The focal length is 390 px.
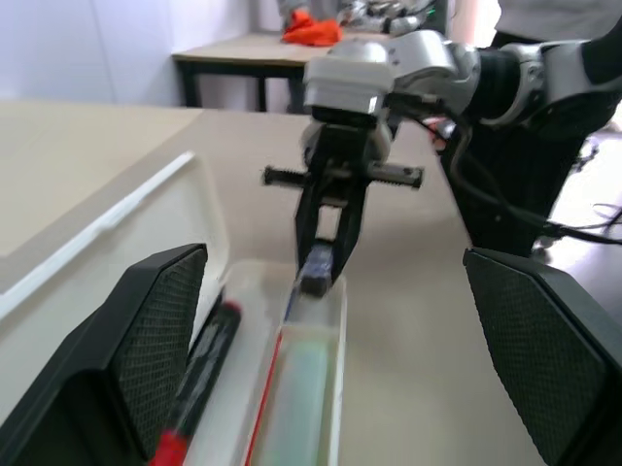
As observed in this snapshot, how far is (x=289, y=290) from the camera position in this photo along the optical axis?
0.282 meters

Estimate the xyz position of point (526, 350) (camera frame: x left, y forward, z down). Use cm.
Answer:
(-4.2, 7.3, 2.3)

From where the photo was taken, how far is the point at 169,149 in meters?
0.558

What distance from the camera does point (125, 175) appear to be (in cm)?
47.8

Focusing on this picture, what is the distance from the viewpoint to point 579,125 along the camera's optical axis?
319 mm

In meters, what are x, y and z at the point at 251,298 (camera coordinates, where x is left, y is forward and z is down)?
(0.041, 0.272, 0.045)

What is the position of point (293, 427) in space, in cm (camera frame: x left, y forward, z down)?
(0.8, 18.9, 9.6)

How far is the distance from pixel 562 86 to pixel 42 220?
1.580 ft

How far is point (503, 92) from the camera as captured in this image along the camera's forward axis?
1.040 ft

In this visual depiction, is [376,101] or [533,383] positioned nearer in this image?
[533,383]

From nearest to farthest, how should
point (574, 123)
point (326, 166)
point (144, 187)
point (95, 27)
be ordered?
point (144, 187)
point (326, 166)
point (574, 123)
point (95, 27)

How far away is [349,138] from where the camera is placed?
0.243 m

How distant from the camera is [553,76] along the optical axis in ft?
0.994

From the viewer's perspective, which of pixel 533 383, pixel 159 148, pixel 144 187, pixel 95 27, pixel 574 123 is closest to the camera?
pixel 533 383

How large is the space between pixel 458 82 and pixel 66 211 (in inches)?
15.53

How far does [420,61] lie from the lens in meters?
0.291

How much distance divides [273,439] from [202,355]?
0.057 meters

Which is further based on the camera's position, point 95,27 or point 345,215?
point 95,27

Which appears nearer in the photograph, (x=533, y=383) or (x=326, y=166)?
(x=533, y=383)

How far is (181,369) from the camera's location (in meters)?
0.083

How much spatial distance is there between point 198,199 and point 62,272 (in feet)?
0.364

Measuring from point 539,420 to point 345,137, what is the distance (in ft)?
0.655

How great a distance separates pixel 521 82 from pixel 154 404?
1.161 feet
